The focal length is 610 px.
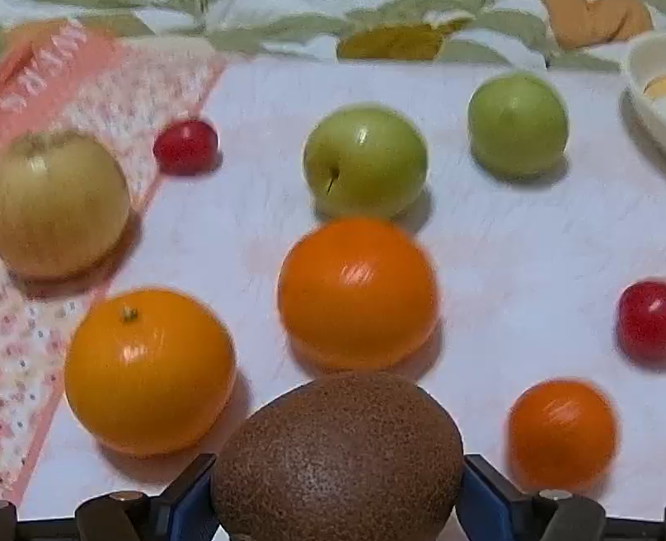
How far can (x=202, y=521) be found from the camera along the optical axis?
113 mm

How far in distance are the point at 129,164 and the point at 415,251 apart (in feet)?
0.642

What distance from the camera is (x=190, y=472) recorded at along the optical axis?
124mm

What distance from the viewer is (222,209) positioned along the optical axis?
0.298 metres

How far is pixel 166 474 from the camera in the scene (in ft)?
0.652

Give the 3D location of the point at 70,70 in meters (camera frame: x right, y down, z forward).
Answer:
(-0.208, -0.162, 0.443)

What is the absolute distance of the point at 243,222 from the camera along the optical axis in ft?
0.951

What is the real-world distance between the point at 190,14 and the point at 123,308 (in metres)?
0.873

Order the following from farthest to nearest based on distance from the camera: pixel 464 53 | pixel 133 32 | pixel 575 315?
pixel 133 32 > pixel 464 53 > pixel 575 315

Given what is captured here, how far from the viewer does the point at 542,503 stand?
0.094 metres

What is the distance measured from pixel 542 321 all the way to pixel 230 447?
0.509 feet

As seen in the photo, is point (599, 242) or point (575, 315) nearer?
point (575, 315)

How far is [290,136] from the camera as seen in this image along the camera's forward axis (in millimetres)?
341

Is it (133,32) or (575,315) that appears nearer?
(575,315)

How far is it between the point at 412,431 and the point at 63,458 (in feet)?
0.480

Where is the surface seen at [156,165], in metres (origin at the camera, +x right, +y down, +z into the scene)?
(-0.098, -0.059, 0.331)

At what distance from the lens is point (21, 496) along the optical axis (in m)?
0.193

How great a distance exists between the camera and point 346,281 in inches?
8.01

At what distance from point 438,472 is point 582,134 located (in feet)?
0.892

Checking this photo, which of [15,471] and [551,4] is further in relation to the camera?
[551,4]

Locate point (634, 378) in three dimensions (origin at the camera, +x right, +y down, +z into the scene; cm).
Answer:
(11.6, 4.0, 21.4)

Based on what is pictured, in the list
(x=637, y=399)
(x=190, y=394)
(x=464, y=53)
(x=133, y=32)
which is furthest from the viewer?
(x=133, y=32)
